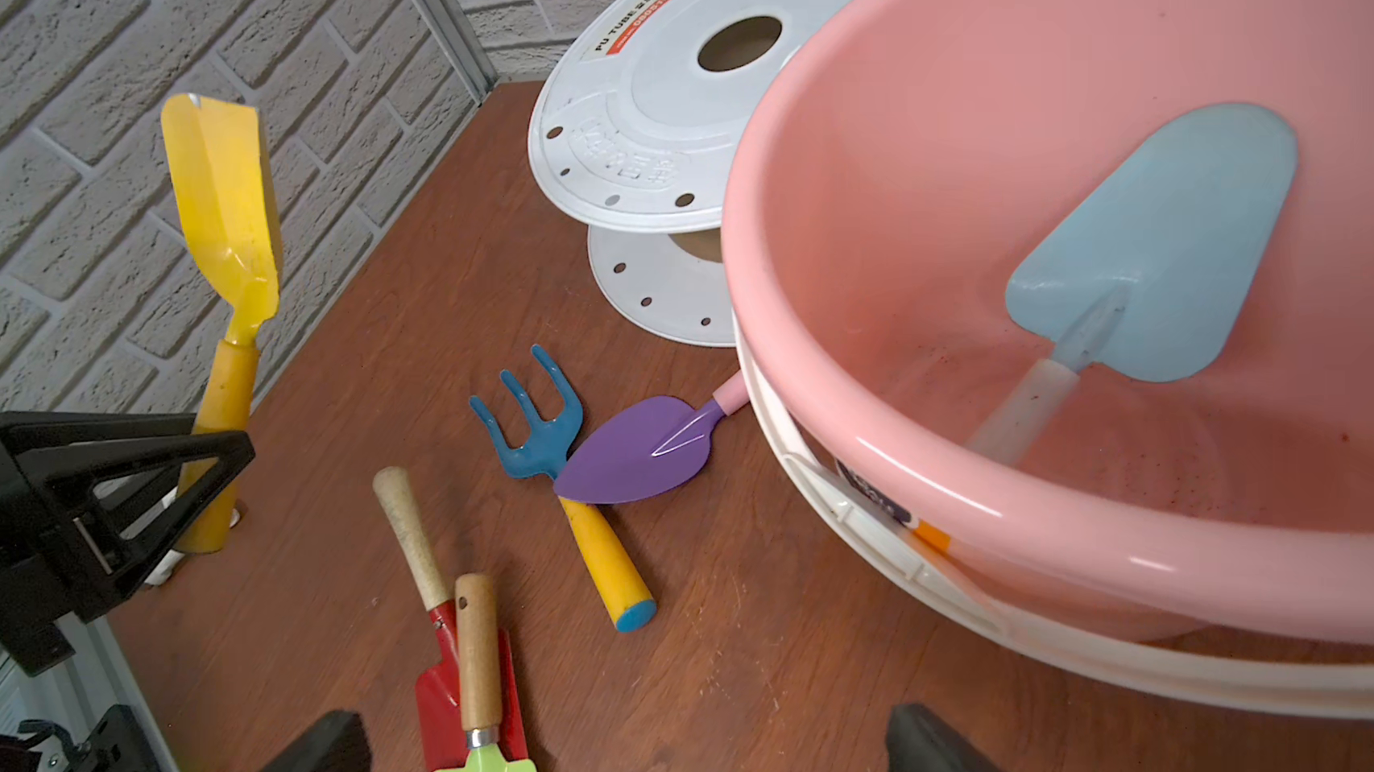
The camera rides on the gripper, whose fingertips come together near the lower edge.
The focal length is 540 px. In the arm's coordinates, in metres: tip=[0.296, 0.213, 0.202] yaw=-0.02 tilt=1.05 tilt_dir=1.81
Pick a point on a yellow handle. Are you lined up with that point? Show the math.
Yellow handle: at (608, 563)
Going straight down, the gripper lands at: (797, 762)
Error right in the image: about -0.089 m
Error up in the image: about 0.091 m
Image right, in the arm's axes = (cos(yaw), sin(yaw)) = (cos(-0.02), sin(-0.02)) = (1.000, -0.020)
Image up, in the arm's axes = (-sin(yaw), cos(yaw)) = (0.020, 1.000)
Move = error right * image right + error up * image up = -0.089 * (1.000, -0.020) + 0.091 * (0.020, 1.000) = (-0.087, 0.093) m
New position = tip + move = (0.296, 0.213) + (-0.087, 0.093) = (0.209, 0.306) m
Length of the move = sqrt((-0.087)^2 + 0.093^2) = 0.127 m
Lined up (within 0.02 m)? 0.127 >= 0.02, so no
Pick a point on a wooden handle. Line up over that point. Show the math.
Wooden handle: at (479, 654)
Going straight down, the gripper lands at: (797, 762)
Error right in the image: about -0.169 m
Error up in the image: about 0.050 m
Image right, in the arm's axes = (cos(yaw), sin(yaw)) = (cos(-0.02), sin(-0.02)) = (1.000, -0.020)
Image up, in the arm's axes = (-sin(yaw), cos(yaw)) = (0.020, 1.000)
Move = error right * image right + error up * image up = -0.169 * (1.000, -0.020) + 0.050 * (0.020, 1.000) = (-0.168, 0.053) m
New position = tip + move = (0.296, 0.213) + (-0.168, 0.053) = (0.128, 0.266) m
Length of the move = sqrt((-0.168)^2 + 0.053^2) = 0.176 m
Lined up already (within 0.02 m)? 0.176 >= 0.02, so no
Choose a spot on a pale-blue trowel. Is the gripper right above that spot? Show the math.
Pale-blue trowel: at (1162, 252)
Going straight down, the gripper lands at: (797, 762)
Error right in the image: about 0.169 m
Error up in the image: about 0.155 m
Image right, in the arm's axes = (cos(yaw), sin(yaw)) = (cos(-0.02), sin(-0.02)) = (1.000, -0.020)
Image up, in the arm's axes = (-sin(yaw), cos(yaw)) = (0.020, 1.000)
Move = error right * image right + error up * image up = 0.169 * (1.000, -0.020) + 0.155 * (0.020, 1.000) = (0.172, 0.152) m
New position = tip + move = (0.296, 0.213) + (0.172, 0.152) = (0.468, 0.365) m
Length of the move = sqrt(0.172^2 + 0.152^2) = 0.230 m
Lined up (within 0.02 m)? 0.230 >= 0.02, so no
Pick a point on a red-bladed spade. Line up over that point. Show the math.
Red-bladed spade: at (435, 700)
Going straight down, the gripper lands at: (797, 762)
Error right in the image: about -0.206 m
Error up in the image: about 0.029 m
Image right, in the arm's axes = (cos(yaw), sin(yaw)) = (cos(-0.02), sin(-0.02)) = (1.000, -0.020)
Image up, in the arm's axes = (-sin(yaw), cos(yaw)) = (0.020, 1.000)
Move = error right * image right + error up * image up = -0.206 * (1.000, -0.020) + 0.029 * (0.020, 1.000) = (-0.205, 0.033) m
New position = tip + move = (0.296, 0.213) + (-0.205, 0.033) = (0.091, 0.246) m
Length of the move = sqrt((-0.205)^2 + 0.033^2) = 0.208 m
Lined up already (within 0.02 m)? 0.208 >= 0.02, so no
